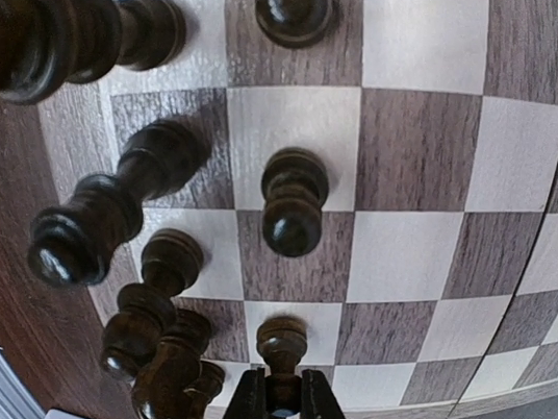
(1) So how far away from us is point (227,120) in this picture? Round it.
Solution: 8 centimetres
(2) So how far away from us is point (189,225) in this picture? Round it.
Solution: 9 centimetres
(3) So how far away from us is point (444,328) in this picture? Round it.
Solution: 10 centimetres
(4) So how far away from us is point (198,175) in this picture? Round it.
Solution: 8 centimetres
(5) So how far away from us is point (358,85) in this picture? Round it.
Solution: 7 centimetres
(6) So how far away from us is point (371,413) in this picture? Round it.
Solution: 13 centimetres
